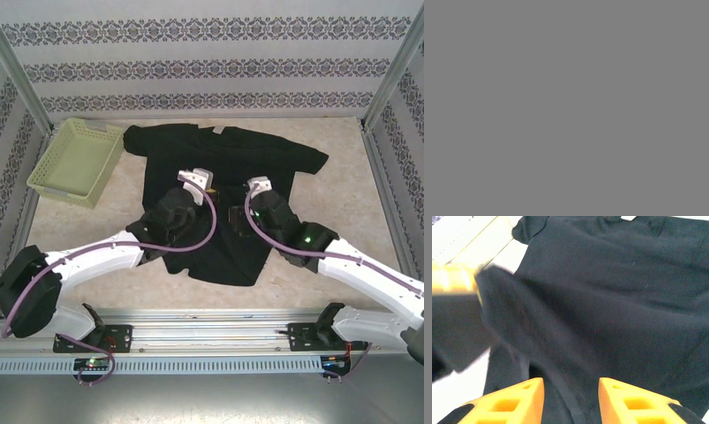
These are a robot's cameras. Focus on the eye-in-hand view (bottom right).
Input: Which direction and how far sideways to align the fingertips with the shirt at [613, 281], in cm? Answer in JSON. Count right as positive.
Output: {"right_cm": 9.3}
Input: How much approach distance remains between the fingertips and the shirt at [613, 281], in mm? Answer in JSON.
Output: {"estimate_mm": 292}
